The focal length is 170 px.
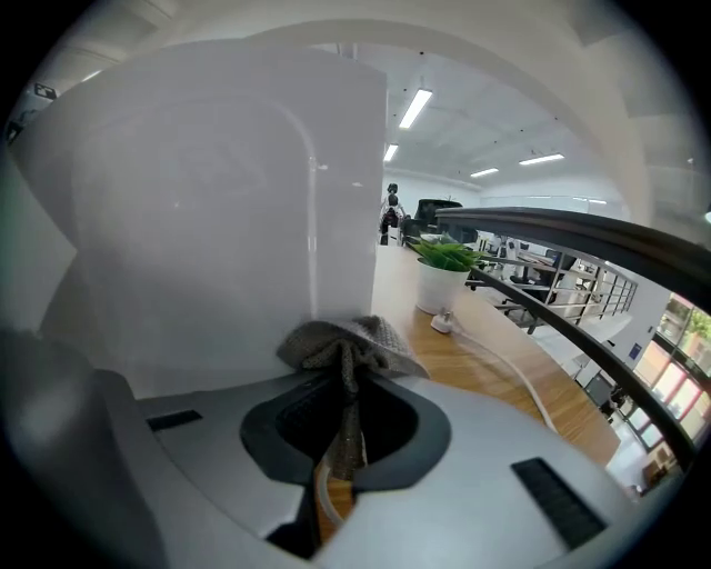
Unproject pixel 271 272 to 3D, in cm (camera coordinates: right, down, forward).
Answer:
(-4.7, -0.6, 8.6)

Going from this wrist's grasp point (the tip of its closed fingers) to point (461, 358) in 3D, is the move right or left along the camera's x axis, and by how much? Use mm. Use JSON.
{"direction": "right", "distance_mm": 164}

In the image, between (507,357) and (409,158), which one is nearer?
(507,357)

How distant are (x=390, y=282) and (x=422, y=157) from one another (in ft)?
20.275

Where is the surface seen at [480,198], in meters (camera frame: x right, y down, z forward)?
(4.474, -3.092, 4.900)

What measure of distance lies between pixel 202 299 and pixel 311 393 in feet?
0.246

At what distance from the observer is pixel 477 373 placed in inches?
7.35

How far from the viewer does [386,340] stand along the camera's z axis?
10.4cm

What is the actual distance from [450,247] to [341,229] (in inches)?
9.40

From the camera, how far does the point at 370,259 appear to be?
0.109 metres

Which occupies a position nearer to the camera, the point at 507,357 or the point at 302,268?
the point at 302,268

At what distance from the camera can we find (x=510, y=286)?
16.73 inches

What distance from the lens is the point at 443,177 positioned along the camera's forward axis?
4.841 m

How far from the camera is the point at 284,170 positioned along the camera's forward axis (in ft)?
0.237

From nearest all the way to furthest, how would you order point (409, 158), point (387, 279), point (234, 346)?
1. point (234, 346)
2. point (387, 279)
3. point (409, 158)

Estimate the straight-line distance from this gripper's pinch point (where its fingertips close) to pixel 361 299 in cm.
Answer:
4.4

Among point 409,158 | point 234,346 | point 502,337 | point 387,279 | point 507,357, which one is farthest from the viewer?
point 409,158

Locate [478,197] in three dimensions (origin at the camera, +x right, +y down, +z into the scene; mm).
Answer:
(4415, -3149, 4944)

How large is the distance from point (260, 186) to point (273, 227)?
0.072 ft

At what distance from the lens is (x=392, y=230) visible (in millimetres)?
1964

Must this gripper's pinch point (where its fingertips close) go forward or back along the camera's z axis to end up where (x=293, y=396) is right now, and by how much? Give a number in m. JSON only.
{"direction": "back", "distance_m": 0.043}

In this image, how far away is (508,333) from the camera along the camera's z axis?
0.263 meters

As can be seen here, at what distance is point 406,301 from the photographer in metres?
0.382

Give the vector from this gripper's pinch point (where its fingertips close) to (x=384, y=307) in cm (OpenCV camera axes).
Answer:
(6.7, -0.2, 24.9)

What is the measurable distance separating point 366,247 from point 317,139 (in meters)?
0.069

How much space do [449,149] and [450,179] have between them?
44.27 inches

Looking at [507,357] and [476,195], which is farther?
[476,195]
